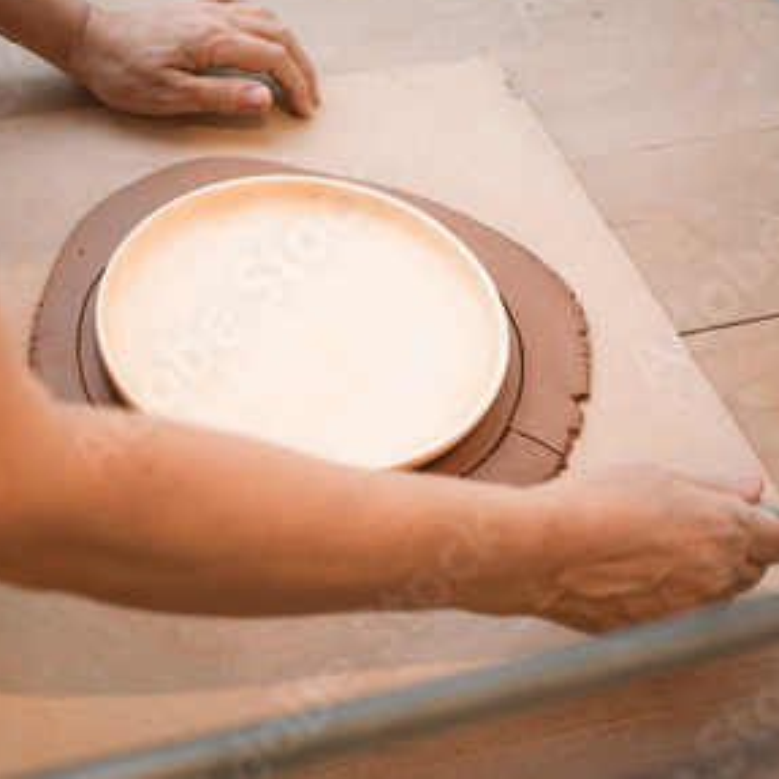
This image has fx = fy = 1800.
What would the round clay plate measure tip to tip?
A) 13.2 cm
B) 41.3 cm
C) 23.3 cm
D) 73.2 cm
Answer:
C
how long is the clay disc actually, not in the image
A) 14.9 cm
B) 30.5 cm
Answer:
B
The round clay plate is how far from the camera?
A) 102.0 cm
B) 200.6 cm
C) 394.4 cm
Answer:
A
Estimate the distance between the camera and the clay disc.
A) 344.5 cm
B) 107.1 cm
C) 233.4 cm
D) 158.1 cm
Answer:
B
